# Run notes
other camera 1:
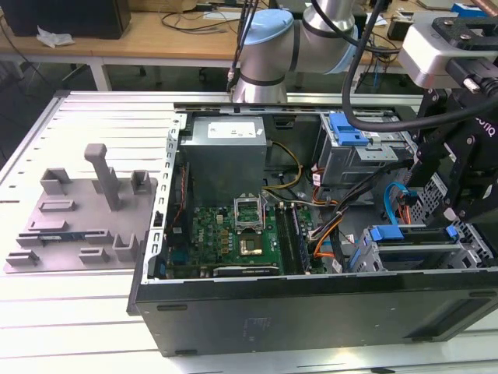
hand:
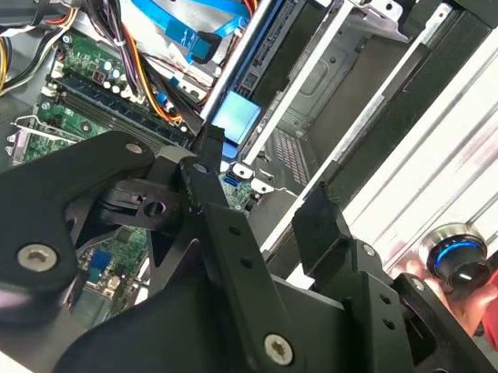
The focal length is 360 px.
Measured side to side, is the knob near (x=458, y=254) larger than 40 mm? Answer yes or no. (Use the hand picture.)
yes
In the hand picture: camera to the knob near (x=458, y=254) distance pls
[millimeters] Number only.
400
